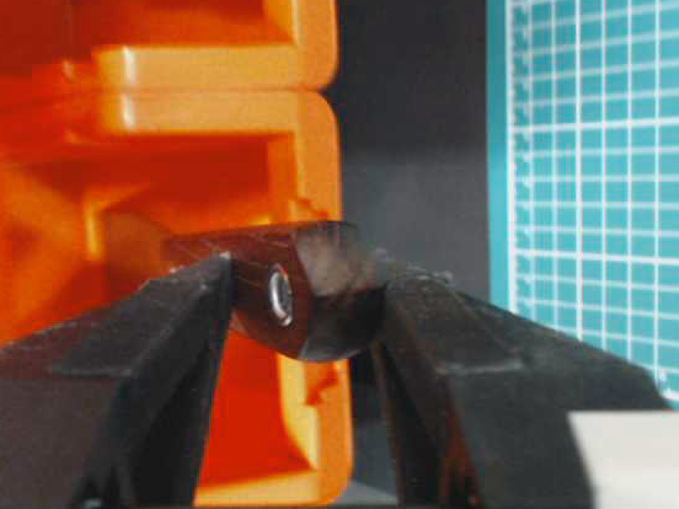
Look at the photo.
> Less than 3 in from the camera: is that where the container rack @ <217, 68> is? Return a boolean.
False
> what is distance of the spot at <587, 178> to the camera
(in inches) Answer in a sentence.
The spot at <587, 178> is at a depth of 12.1 in.
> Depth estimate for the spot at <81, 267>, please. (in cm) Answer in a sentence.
Measured from the camera, the spot at <81, 267> is 30.8 cm away.
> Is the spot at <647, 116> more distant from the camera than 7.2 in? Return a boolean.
True
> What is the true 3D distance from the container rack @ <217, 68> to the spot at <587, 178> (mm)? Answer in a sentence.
From the container rack @ <217, 68> to the spot at <587, 178> it is 179 mm.
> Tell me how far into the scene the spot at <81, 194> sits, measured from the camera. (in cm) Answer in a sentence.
The spot at <81, 194> lies at roughly 30.7 cm from the camera.
